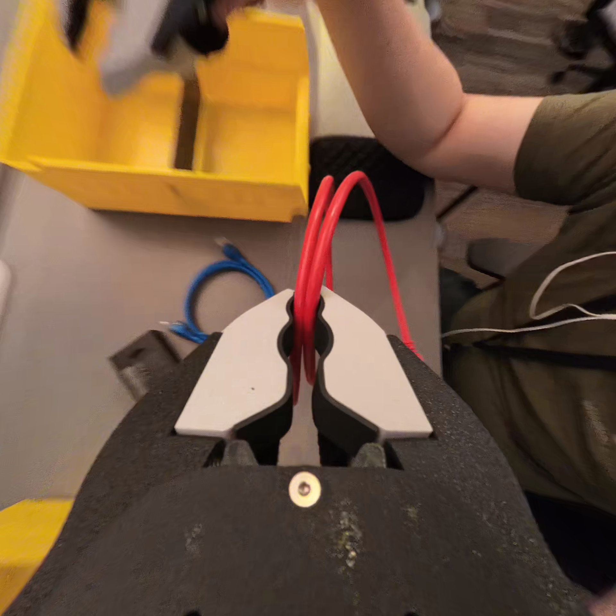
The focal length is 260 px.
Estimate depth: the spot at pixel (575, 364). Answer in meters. It's about 0.289 meters away.
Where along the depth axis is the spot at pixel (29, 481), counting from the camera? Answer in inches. That's 10.8 inches.
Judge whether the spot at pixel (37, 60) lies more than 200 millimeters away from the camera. yes
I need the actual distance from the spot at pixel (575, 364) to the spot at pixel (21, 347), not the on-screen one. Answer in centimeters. 62.7 centimeters or so.
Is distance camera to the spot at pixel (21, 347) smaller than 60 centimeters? yes
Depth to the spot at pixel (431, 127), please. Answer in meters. Its depth is about 0.312 meters.
